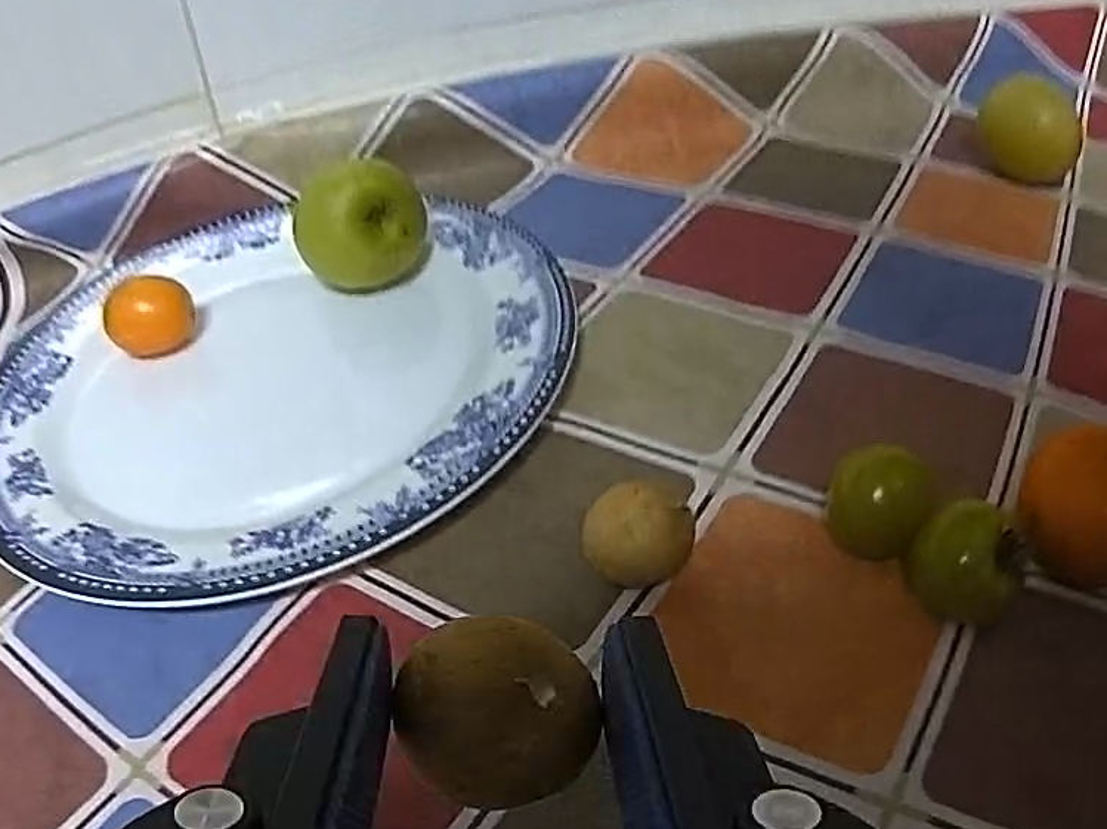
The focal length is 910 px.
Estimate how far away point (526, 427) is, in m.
0.252
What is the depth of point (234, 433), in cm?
28.9
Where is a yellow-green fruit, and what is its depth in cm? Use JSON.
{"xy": [1029, 129], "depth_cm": 33.5}
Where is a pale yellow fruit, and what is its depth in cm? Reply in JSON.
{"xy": [637, 529], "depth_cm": 21.0}
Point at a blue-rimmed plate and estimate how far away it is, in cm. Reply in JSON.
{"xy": [506, 381], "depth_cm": 27.4}
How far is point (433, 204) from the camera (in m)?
0.365
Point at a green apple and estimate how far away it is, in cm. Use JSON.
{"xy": [361, 225], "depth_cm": 31.7}
